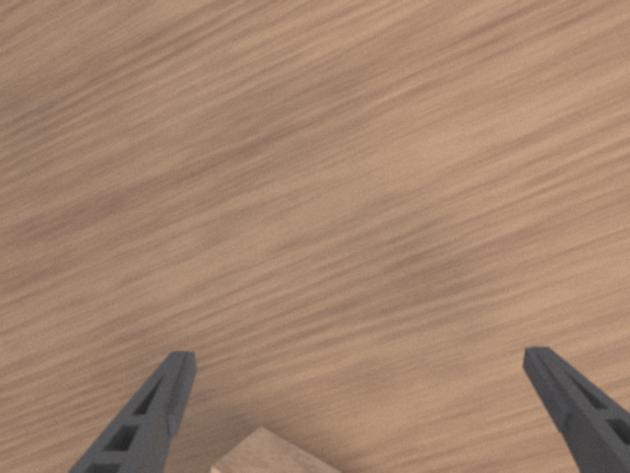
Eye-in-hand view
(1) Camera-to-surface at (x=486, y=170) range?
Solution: Depth: 6.1 in.
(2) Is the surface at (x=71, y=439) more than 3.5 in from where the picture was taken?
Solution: yes
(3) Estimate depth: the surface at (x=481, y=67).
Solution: It's roughly 6.2 in from the lens.
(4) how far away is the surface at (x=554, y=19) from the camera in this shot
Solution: Depth: 6.0 in.
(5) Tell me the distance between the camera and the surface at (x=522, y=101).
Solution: Somewhere near 6.0 in.
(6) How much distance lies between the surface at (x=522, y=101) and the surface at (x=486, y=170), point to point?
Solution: I'd say 0.8 in.
